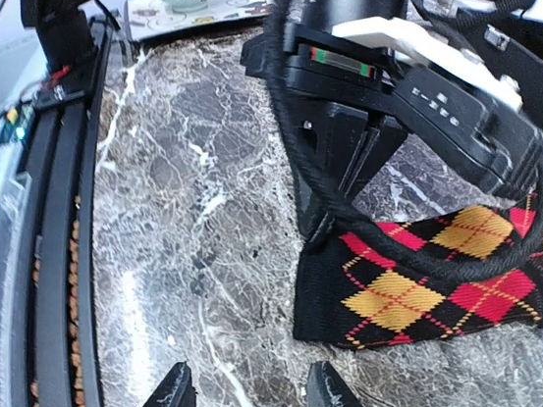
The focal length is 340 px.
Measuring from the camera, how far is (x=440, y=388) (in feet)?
0.461

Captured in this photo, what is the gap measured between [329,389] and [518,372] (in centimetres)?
15.3

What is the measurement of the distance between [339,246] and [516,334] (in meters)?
0.127

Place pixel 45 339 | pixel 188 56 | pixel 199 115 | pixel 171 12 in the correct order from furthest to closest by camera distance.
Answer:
pixel 171 12, pixel 188 56, pixel 199 115, pixel 45 339

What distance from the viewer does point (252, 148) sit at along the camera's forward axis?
245mm

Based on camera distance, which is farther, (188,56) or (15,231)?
(188,56)

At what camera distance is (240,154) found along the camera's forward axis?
9.50 inches

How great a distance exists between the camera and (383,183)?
22.6cm

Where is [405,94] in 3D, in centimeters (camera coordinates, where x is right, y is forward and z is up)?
(4.4, 10.1, 3.6)

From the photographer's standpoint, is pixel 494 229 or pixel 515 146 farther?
pixel 494 229

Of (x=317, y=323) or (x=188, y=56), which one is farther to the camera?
(x=188, y=56)

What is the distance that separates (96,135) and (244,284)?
186mm

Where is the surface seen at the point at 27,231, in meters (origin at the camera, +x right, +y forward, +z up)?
(-0.170, 0.192, -0.020)

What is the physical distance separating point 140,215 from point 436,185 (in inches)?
8.16

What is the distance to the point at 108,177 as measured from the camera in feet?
0.741

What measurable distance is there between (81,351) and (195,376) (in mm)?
65

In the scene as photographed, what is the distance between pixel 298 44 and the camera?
0.123 m

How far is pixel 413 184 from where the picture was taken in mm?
227

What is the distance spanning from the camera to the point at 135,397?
0.136 meters

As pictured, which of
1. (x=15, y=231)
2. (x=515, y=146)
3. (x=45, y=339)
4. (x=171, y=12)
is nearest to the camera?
(x=515, y=146)

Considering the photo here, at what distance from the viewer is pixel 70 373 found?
140 millimetres

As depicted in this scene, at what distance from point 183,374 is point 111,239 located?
0.136 meters

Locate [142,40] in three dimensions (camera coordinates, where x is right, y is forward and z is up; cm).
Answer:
(-16.2, 37.5, 21.0)
